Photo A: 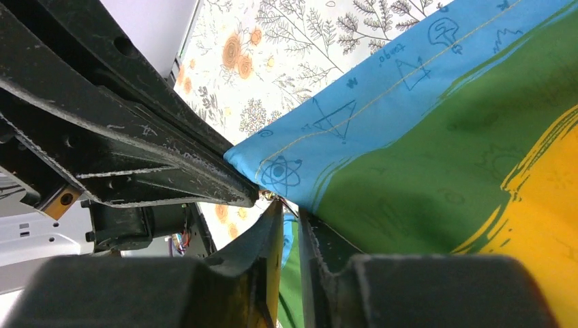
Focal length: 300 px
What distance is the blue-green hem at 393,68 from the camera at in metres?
0.154 m
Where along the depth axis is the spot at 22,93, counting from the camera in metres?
0.094 m
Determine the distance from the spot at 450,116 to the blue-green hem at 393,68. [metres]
0.038 m
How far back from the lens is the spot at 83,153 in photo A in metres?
0.131 m
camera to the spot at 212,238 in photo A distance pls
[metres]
0.458 m
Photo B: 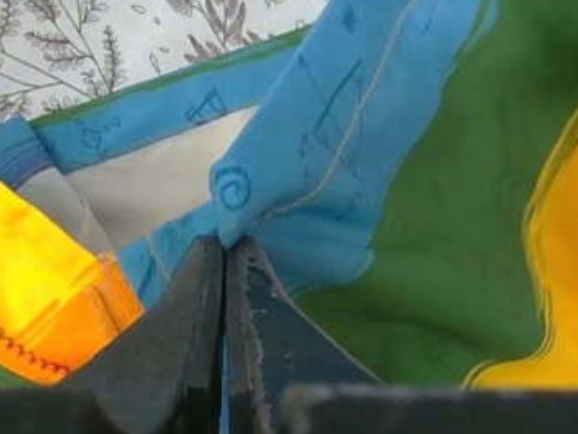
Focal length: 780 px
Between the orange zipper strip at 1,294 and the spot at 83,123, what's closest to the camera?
The orange zipper strip at 1,294
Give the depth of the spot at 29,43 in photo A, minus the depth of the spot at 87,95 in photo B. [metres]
-0.184 m
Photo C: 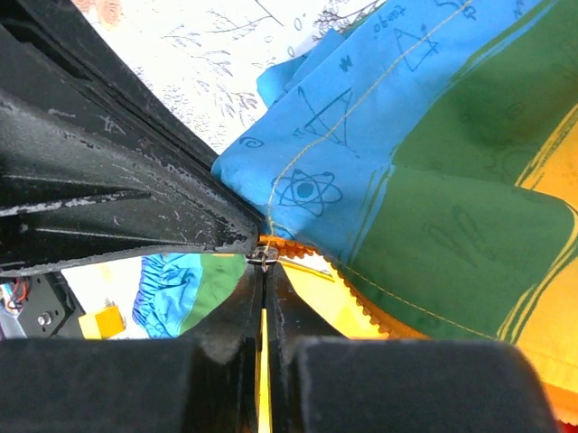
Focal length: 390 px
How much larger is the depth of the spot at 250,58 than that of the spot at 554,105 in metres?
0.082 m
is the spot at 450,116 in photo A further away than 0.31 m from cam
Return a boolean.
False
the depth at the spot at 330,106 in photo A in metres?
0.145 m
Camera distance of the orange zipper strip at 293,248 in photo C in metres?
0.122 m
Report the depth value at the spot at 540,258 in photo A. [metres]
0.120 m
